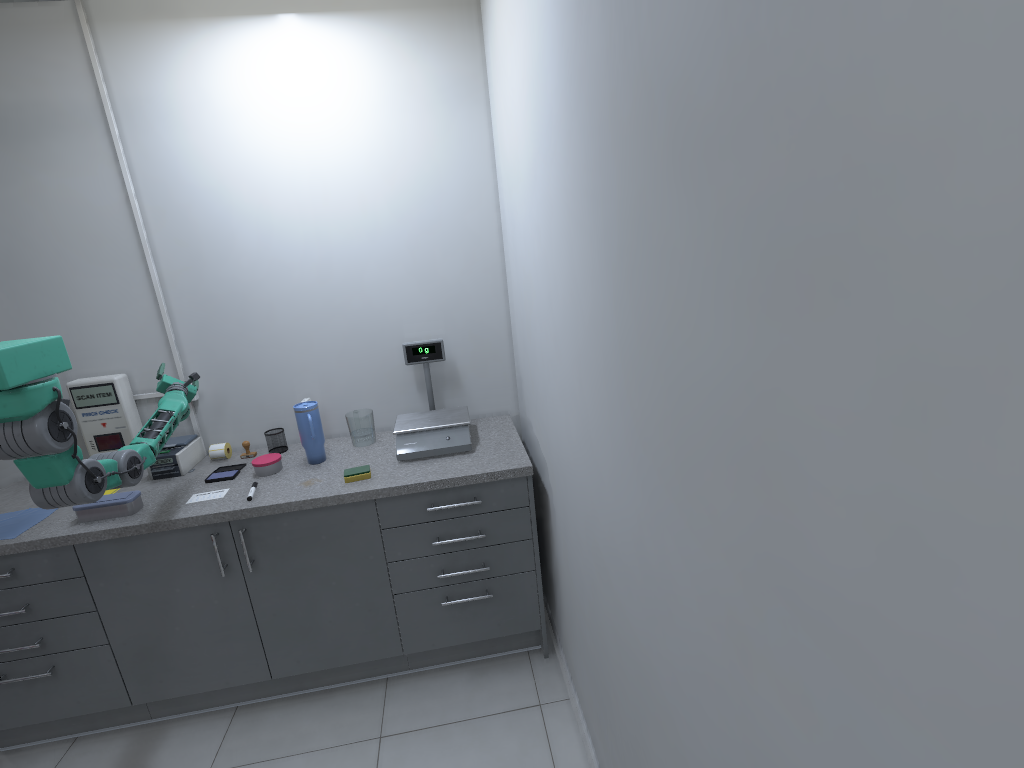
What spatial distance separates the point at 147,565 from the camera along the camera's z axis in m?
1.800

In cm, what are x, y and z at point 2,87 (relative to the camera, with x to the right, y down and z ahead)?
(-187.8, -109.3, 186.7)

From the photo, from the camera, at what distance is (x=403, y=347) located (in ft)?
7.279

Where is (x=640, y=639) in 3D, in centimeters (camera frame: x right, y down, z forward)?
(25.4, 50.6, 100.3)

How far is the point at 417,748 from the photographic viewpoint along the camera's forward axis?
181.7cm

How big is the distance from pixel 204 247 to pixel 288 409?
2.485 ft

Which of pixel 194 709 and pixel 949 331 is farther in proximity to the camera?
pixel 194 709

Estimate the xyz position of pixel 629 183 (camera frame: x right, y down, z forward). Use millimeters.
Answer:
(177, -302, 763)

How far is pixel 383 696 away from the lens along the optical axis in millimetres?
2044

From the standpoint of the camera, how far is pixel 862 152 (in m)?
0.351

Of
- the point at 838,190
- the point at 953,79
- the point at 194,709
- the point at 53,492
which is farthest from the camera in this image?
the point at 194,709

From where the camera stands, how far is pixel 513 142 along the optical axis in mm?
1689

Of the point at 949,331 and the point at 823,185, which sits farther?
the point at 823,185

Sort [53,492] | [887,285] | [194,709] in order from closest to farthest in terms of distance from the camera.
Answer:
[887,285] → [53,492] → [194,709]

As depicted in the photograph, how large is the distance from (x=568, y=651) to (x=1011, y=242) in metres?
1.983

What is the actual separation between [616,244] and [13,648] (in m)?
2.414

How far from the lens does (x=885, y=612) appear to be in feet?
1.258

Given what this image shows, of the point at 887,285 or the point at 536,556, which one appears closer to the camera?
the point at 887,285

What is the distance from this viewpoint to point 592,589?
137.4 cm

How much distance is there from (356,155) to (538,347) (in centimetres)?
116.0

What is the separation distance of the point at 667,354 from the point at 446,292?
1.695 meters

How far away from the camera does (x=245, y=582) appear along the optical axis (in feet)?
6.143

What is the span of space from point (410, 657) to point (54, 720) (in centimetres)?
137.0
